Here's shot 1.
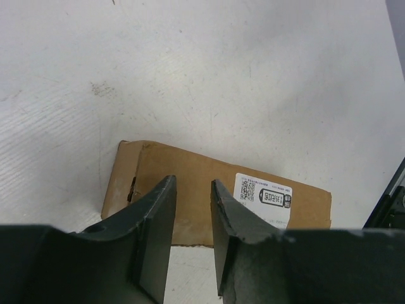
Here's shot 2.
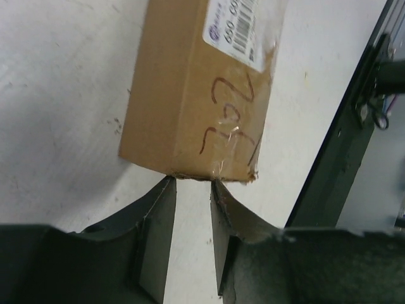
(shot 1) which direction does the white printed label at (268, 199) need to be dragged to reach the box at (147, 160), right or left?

left

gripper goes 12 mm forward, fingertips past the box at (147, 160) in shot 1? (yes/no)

no

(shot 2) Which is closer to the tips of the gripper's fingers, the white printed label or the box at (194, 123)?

box

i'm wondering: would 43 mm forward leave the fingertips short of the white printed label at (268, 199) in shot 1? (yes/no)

no

